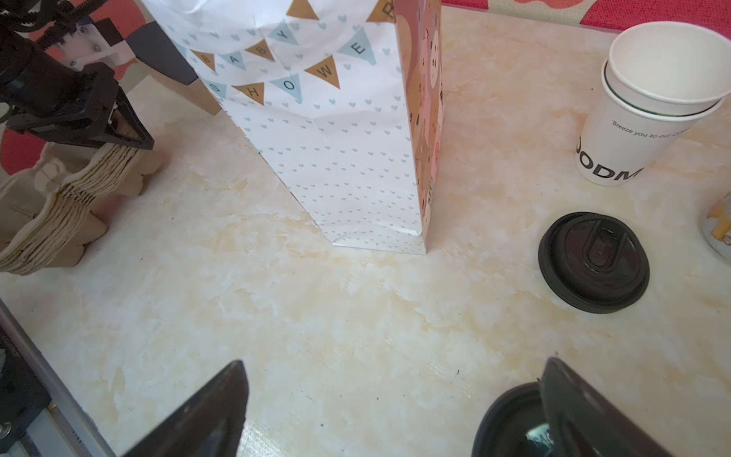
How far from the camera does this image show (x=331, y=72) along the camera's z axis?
0.14m

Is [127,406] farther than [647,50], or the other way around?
[127,406]

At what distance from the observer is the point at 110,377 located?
14.39 inches

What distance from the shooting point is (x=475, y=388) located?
269mm

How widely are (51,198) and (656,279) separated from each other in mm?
666

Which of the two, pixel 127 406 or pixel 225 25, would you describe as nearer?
pixel 225 25

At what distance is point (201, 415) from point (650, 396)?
0.32m

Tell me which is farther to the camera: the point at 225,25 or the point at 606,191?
the point at 606,191

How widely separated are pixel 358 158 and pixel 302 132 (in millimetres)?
39

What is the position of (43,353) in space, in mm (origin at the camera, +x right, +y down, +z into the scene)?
(-370, 133, 401)

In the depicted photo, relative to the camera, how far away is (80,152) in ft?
1.36

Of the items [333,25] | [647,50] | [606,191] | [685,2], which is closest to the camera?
[333,25]

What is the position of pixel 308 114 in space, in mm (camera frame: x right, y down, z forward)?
(-31, -60, 168)

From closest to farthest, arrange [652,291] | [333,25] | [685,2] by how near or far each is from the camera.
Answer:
[333,25] < [652,291] < [685,2]

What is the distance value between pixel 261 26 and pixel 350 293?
25.7 cm

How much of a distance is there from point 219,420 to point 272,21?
0.417 feet

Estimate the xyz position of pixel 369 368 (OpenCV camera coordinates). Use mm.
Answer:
(6, 124, 298)

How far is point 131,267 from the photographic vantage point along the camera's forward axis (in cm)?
42.1

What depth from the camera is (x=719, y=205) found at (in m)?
0.24

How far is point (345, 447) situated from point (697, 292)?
0.34 m

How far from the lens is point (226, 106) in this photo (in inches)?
7.09

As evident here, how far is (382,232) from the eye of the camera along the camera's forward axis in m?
0.30

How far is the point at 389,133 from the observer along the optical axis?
16.9cm
